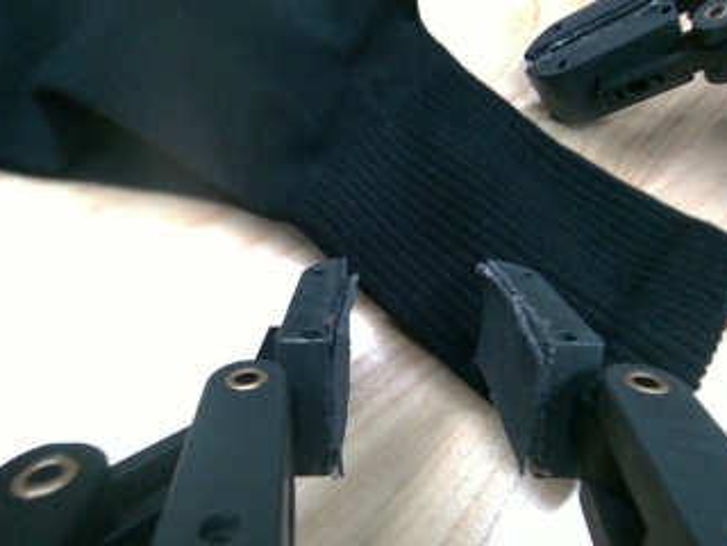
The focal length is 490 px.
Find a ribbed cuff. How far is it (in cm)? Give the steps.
Location: (446, 187)
Endpoints: (335, 149), (703, 370)
Span in the image = √((703 - 335)² + (370 - 149)²) = 429 px
Physical span ≈ 9.7 cm
Distance from the camera = focal length × physical span / span in the image = 490 × 9.7 / 429 = 11.1 cm
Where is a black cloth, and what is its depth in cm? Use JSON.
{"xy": [305, 108], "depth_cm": 12.9}
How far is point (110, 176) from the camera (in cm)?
13.1
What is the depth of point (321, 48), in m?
0.131
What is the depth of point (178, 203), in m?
0.132
